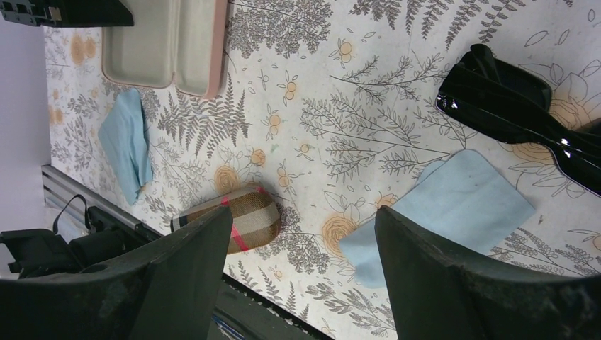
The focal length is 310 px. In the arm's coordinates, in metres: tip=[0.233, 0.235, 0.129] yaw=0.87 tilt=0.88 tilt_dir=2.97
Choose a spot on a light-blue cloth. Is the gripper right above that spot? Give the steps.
Light-blue cloth: at (122, 127)
Where the gripper would land: (382, 175)
Offset right in the image ≈ -0.380 m
Offset up in the image ≈ 0.043 m
Image right, in the arm's axes = (cos(yaw), sin(yaw)) = (cos(0.87), sin(0.87)) = (0.645, 0.764)
Image up, in the arm's axes = (-sin(yaw), cos(yaw)) = (-0.764, 0.645)
Move = offset right * image right + offset up * image up = -0.380 * (0.645, 0.764) + 0.043 * (-0.764, 0.645) = (-0.278, -0.263) m
Target = tip + move = (0.233, 0.235) + (-0.278, -0.263) = (-0.045, -0.028) m
Length of the move = sqrt((-0.278)^2 + (-0.263)^2) = 0.383 m
Lined up (within 0.02 m)? 0.383 >= 0.02, so no
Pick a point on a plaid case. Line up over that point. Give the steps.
Plaid case: at (257, 222)
Where the gripper would land: (382, 175)
Offset right in the image ≈ -0.108 m
Offset up in the image ≈ -0.048 m
Image right, in the arm's axes = (cos(yaw), sin(yaw)) = (cos(0.87), sin(0.87)) = (0.645, 0.764)
Image up, in the arm's axes = (-sin(yaw), cos(yaw)) = (-0.764, 0.645)
Move = offset right * image right + offset up * image up = -0.108 * (0.645, 0.764) + (-0.048) * (-0.764, 0.645) = (-0.033, -0.113) m
Target = tip + move = (0.233, 0.235) + (-0.033, -0.113) = (0.200, 0.122) m
Length of the move = sqrt((-0.033)^2 + (-0.113)^2) = 0.118 m
Lined up before the move (within 0.02 m)? 0.118 >= 0.02, so no
